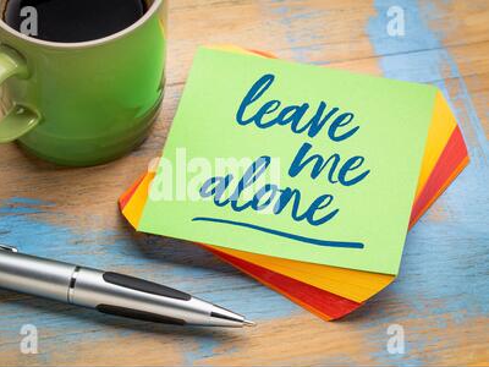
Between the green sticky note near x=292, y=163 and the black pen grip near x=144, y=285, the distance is 6cm.
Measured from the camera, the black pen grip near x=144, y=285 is 41cm away.
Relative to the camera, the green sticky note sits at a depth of 43cm.
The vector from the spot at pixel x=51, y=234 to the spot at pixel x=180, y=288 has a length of 4cm.
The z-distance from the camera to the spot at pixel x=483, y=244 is 43cm.
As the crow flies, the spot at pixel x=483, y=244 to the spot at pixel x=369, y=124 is 5cm.
